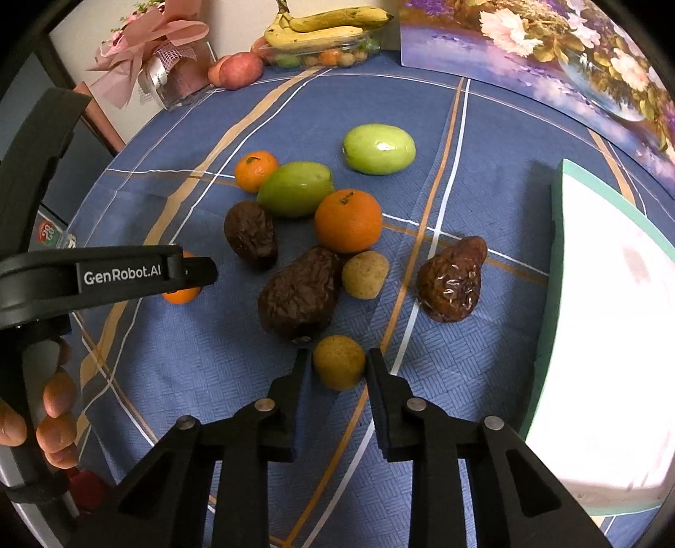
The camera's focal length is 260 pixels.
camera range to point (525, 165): 6.1 inches
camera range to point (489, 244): 5.5 inches
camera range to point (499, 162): 6.3 inches
